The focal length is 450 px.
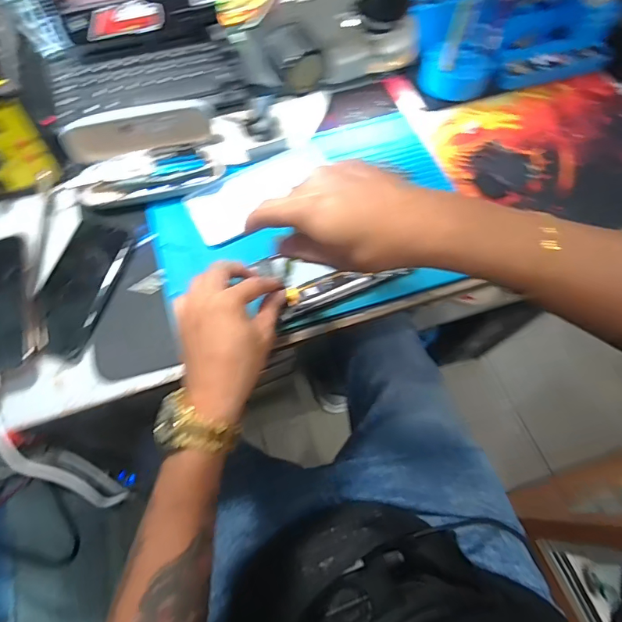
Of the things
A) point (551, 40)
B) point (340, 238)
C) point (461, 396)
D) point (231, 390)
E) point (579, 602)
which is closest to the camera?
point (340, 238)

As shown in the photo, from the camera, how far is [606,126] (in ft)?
1.812

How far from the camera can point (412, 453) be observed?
1.822ft

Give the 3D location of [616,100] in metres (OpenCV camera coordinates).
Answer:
(0.377, -0.267, 0.574)

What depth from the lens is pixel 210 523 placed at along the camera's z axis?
0.363 m

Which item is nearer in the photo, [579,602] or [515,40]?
[515,40]

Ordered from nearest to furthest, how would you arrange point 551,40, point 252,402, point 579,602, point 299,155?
point 299,155 < point 551,40 < point 579,602 < point 252,402

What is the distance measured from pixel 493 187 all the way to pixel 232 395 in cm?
37.4

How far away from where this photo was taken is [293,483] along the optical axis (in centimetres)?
55.8

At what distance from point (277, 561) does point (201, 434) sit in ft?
0.573

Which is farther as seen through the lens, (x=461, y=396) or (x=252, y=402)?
(x=461, y=396)

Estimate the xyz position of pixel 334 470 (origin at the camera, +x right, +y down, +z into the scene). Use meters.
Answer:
(0.023, 0.186, 0.566)

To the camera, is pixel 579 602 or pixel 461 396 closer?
pixel 579 602

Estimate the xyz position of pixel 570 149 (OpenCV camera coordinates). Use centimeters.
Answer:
(30.3, -19.5, 54.5)

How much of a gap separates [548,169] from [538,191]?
2.7cm

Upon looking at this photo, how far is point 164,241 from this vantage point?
46.4cm

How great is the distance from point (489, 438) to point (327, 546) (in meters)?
0.879

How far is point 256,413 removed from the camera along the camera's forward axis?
1.092m

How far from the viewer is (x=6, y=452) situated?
1.220 feet

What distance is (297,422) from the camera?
43.36 inches

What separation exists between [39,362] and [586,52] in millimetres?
742

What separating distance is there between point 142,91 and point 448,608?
1.998 ft

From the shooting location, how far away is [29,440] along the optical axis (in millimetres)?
453
